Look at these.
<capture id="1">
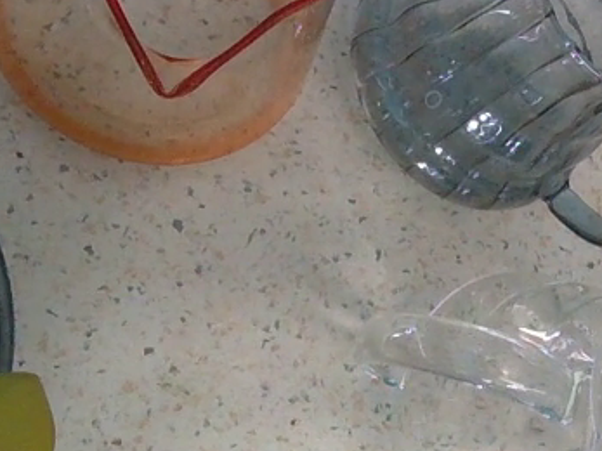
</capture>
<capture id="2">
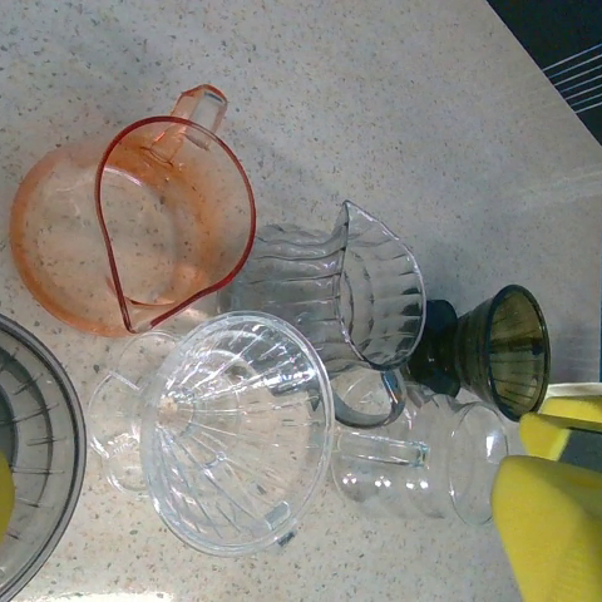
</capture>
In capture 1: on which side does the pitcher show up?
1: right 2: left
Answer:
1
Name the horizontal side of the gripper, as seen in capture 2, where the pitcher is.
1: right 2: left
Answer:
2
